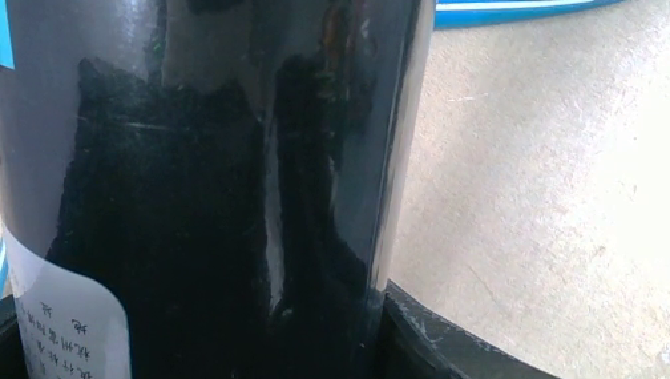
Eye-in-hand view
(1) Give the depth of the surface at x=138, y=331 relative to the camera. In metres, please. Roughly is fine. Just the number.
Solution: 0.07
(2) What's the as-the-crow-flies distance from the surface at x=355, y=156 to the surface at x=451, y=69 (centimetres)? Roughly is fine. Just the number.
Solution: 20
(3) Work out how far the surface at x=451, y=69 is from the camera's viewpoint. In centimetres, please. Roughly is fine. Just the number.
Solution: 27
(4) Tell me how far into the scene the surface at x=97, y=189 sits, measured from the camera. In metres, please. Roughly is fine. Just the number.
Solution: 0.07
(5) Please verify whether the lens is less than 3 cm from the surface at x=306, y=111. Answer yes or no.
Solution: no
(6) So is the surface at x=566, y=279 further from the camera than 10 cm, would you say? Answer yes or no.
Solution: yes
